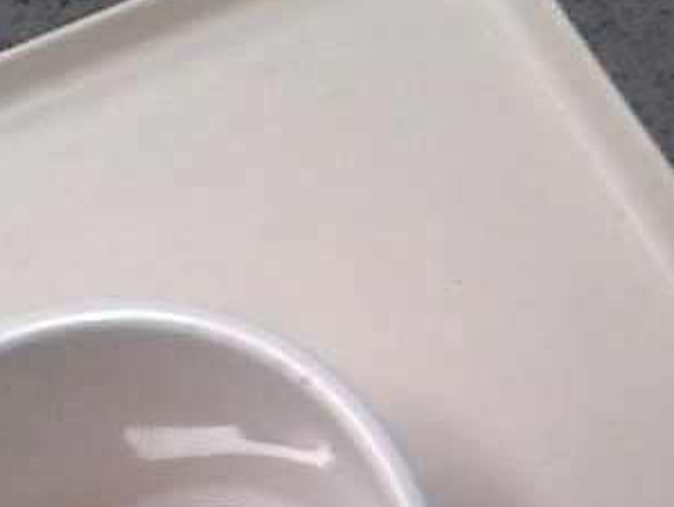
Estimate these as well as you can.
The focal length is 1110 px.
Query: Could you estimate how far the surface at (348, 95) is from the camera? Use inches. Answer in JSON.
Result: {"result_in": 11.1}
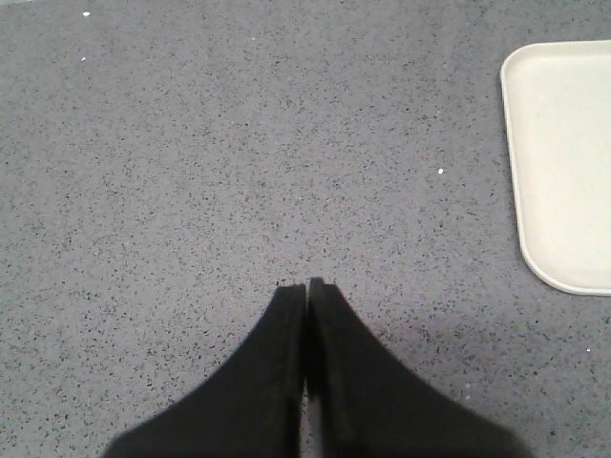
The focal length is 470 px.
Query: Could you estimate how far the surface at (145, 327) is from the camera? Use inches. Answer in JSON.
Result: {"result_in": 13.5}
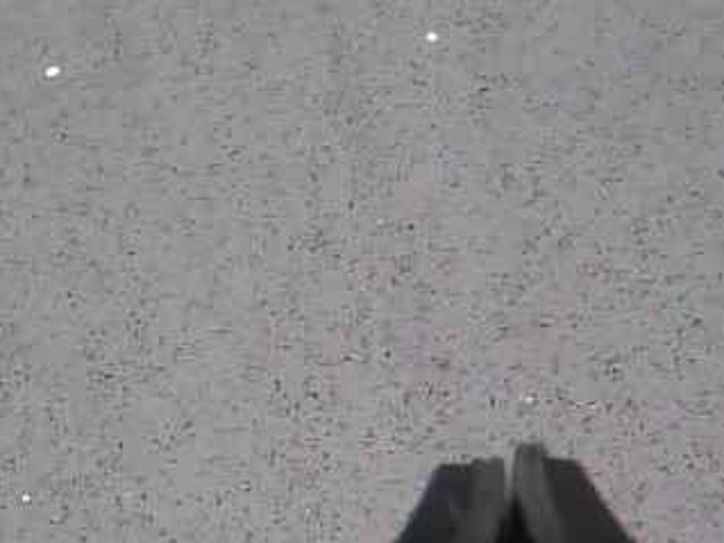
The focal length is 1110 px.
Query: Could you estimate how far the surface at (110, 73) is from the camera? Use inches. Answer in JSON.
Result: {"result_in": 21.8}
